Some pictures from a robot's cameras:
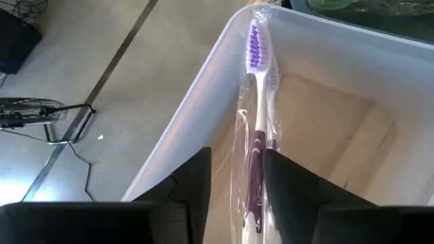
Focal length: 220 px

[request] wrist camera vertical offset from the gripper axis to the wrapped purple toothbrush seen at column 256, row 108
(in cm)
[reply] up 1.9
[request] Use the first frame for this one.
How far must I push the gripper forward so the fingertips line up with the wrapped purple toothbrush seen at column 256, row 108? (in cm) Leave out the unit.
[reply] 3.1
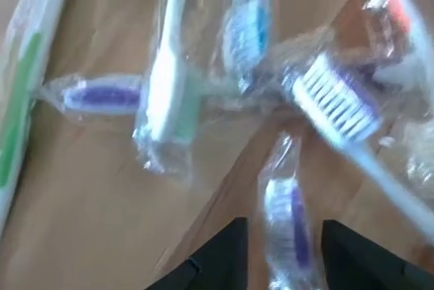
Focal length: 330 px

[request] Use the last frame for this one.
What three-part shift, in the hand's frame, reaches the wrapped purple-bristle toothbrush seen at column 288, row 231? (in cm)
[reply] right 0.2, up 0.1, forward 0.3
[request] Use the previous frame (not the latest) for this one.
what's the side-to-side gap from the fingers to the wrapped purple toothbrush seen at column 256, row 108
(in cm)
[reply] right 1.2
